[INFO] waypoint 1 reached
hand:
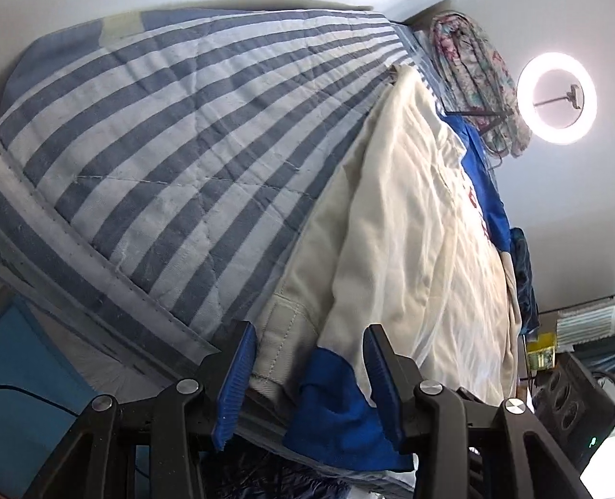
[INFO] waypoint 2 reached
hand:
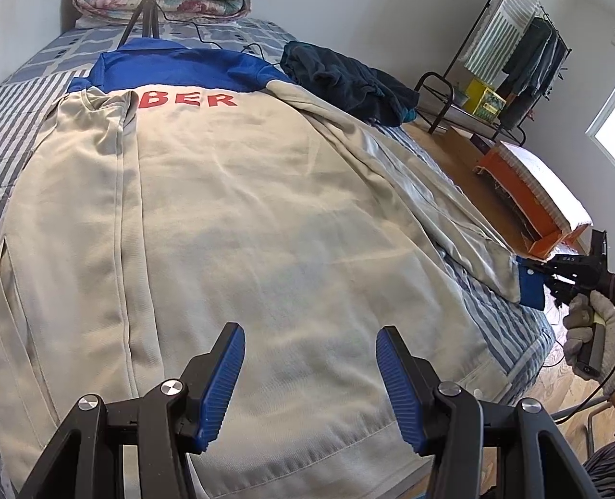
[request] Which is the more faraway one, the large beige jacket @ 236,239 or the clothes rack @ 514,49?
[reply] The clothes rack.
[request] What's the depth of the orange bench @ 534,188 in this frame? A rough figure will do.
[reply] 48 in.
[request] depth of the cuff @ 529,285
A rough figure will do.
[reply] 15 in.
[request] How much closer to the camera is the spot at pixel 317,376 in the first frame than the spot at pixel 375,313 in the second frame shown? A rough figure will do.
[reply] 5 in.
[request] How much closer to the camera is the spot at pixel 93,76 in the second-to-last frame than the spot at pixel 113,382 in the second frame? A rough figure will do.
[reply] 2 in.
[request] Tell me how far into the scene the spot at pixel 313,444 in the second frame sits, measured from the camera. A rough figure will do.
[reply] 6 in.
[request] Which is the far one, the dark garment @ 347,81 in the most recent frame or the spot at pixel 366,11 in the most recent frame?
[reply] The spot at pixel 366,11 in the most recent frame.
